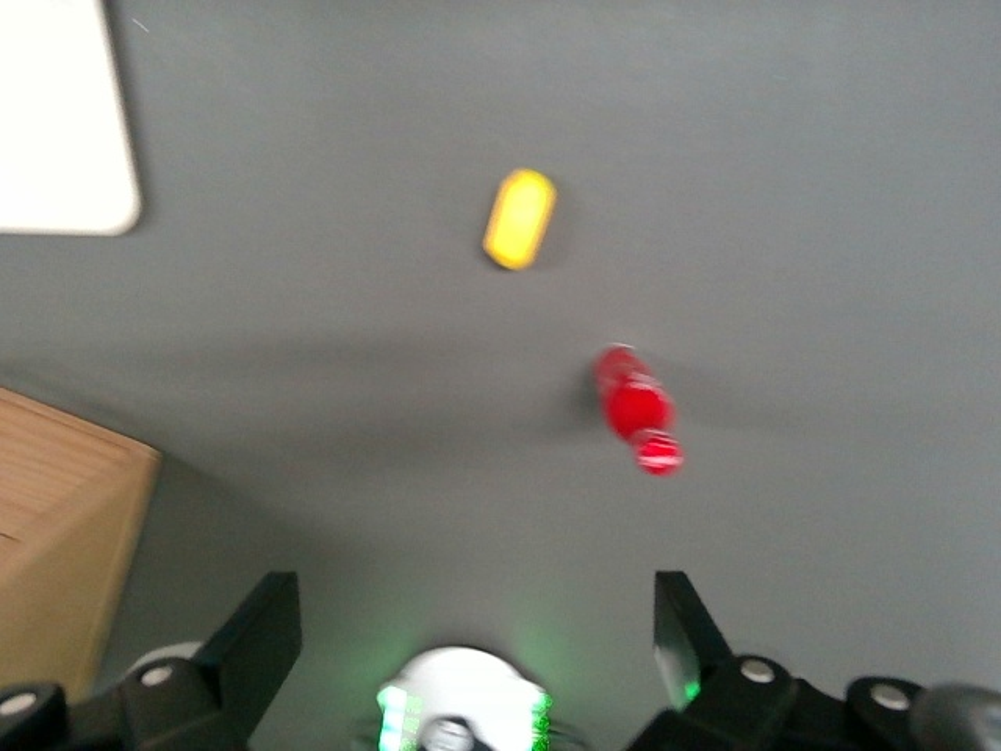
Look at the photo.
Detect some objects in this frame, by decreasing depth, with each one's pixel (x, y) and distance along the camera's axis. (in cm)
- wooden box: [74, 493]; 51.7 cm
- white tray: [68, 165]; 51.4 cm
- yellow block: [520, 218]; 49.4 cm
- red bottle: [637, 407]; 46.1 cm

